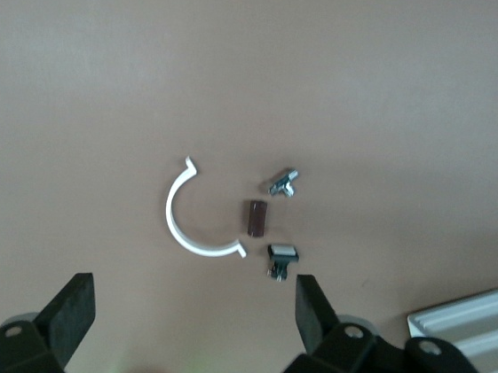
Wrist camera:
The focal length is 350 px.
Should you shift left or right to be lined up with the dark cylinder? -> To reach the dark cylinder, the hand has to go right.
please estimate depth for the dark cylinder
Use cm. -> The range from the camera to the dark cylinder is 58.8 centimetres.
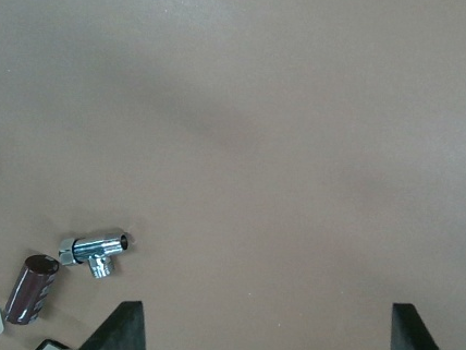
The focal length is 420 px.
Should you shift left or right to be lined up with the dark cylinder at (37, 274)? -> To reach the dark cylinder at (37, 274), the hand has to go left.
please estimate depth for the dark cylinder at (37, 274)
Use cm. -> The range from the camera to the dark cylinder at (37, 274) is 38.5 centimetres.
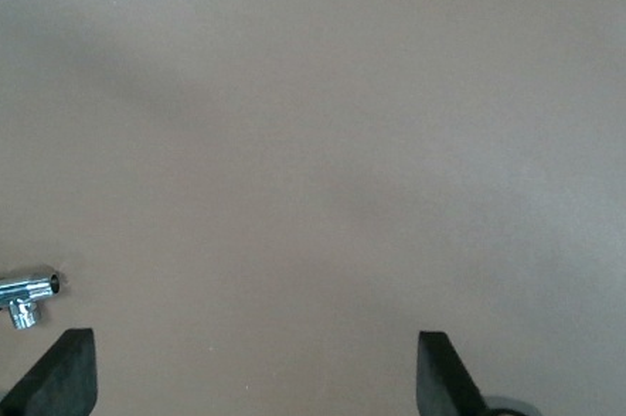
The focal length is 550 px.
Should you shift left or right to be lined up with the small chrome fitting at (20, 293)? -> To reach the small chrome fitting at (20, 293), the hand has to go left.
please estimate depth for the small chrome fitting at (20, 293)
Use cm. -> The range from the camera to the small chrome fitting at (20, 293) is 39.9 centimetres.
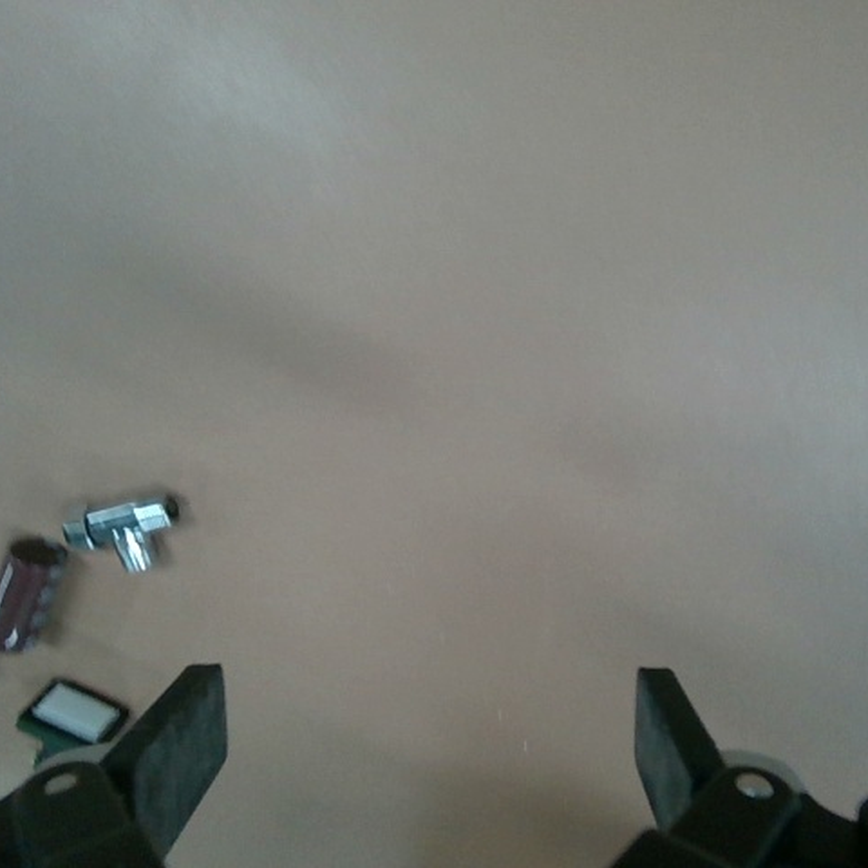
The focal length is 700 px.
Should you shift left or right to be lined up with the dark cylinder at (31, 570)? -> To reach the dark cylinder at (31, 570), the hand has to go left.
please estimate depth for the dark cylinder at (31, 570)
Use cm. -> The range from the camera to the dark cylinder at (31, 570) is 38.0 centimetres.
